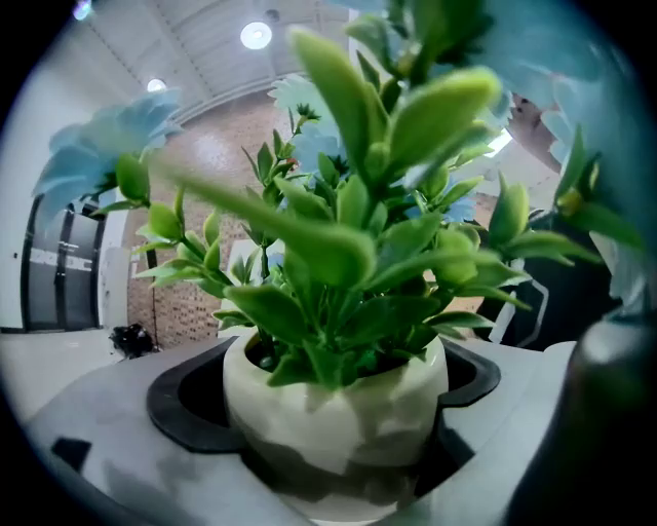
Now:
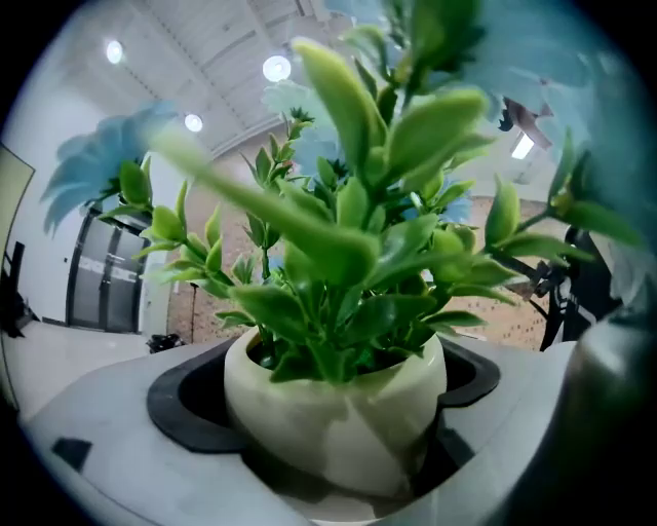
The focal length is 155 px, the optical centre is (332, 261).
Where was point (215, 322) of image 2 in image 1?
[177, 307]
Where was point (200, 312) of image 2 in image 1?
[161, 298]
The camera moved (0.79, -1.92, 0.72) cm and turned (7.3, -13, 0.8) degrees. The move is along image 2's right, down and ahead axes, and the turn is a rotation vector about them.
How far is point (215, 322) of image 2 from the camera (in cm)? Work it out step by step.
Match in image 1: (177, 307)
Lens distortion: too large to triangulate
Estimated depth ≈ 193.5 cm
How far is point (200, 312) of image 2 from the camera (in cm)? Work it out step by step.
Match in image 1: (161, 298)
Lens distortion: too large to triangulate
Estimated depth ≈ 207.1 cm
